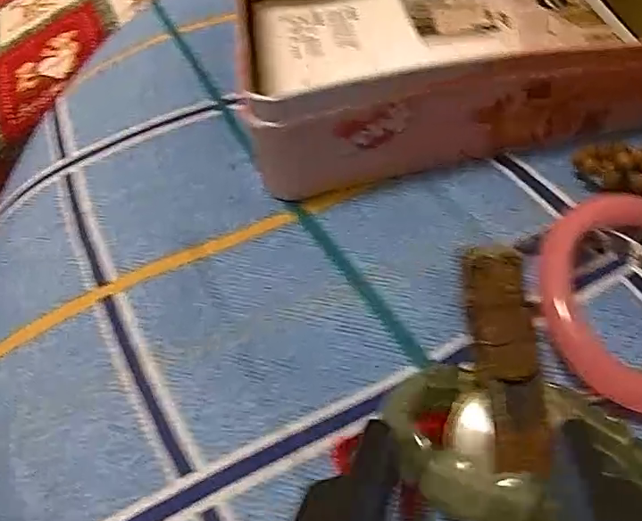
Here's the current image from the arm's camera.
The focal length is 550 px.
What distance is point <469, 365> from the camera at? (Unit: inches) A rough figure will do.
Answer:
I'd estimate 6 inches.
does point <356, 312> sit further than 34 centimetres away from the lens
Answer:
no
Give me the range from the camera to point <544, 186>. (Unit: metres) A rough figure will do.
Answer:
Maybe 0.18 metres.
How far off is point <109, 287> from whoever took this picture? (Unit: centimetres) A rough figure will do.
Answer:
18 centimetres, roughly.
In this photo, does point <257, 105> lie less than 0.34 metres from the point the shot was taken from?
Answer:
yes
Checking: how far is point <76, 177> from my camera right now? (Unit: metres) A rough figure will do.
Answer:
Its depth is about 0.21 metres.
